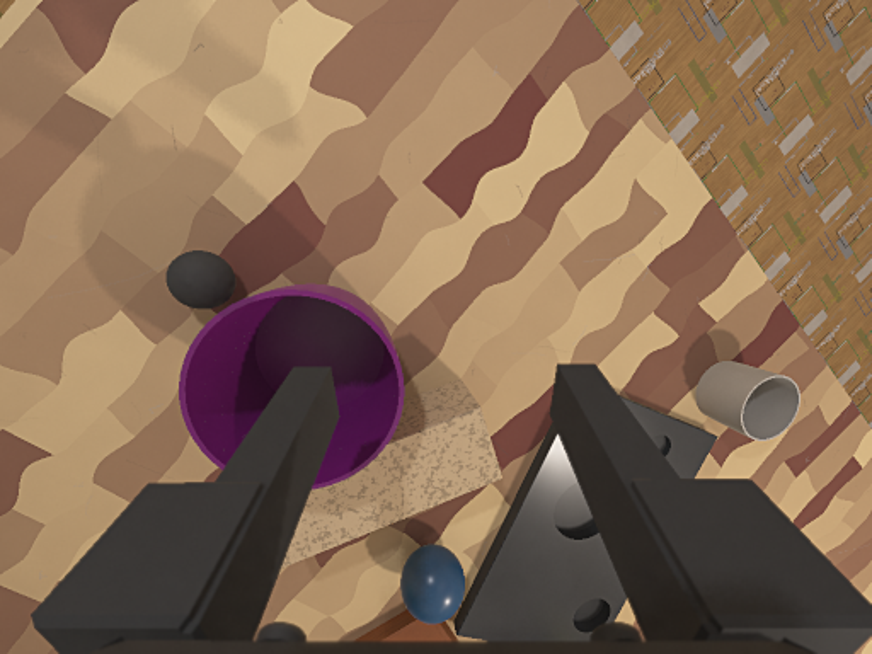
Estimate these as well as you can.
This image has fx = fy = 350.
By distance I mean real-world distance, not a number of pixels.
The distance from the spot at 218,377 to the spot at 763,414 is 13.9 inches.
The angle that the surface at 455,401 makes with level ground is 90°.
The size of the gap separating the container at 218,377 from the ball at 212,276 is 0.6 inches.
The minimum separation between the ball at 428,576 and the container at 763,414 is 8.2 inches.
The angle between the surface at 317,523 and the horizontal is 0°.
